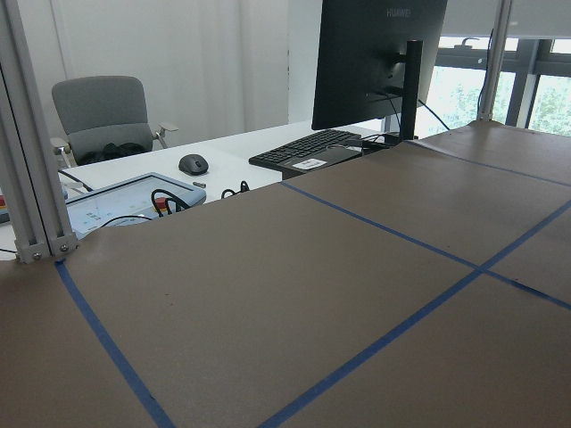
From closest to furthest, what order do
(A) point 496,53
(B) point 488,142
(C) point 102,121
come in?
(B) point 488,142 < (A) point 496,53 < (C) point 102,121

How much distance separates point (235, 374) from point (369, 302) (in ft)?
0.557

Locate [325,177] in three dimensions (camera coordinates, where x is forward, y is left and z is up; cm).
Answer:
(80.9, -7.8, 7.4)

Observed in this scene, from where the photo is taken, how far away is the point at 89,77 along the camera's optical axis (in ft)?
6.722

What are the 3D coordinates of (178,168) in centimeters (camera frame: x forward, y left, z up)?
(116.1, 29.9, 13.4)

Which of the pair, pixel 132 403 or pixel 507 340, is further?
pixel 507 340

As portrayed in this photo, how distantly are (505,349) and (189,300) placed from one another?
324 mm

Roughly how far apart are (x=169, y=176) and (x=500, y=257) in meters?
0.830

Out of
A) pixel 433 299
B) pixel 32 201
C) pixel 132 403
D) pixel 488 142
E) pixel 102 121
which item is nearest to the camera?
pixel 132 403

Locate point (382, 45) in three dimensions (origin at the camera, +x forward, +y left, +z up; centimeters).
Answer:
(105.4, -24.6, 43.3)

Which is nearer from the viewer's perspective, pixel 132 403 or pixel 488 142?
pixel 132 403

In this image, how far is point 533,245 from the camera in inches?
22.32

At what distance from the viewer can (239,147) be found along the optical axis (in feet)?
4.412

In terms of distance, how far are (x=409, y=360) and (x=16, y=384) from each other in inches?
13.63

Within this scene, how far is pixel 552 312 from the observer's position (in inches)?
17.24

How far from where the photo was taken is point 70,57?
2132 millimetres

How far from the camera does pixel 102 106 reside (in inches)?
82.65

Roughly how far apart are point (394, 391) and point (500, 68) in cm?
110.8

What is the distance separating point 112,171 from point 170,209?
462mm

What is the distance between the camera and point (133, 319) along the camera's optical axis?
432 mm

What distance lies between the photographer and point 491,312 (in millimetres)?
440

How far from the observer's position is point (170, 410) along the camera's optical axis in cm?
33.0

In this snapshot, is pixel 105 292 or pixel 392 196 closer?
pixel 105 292
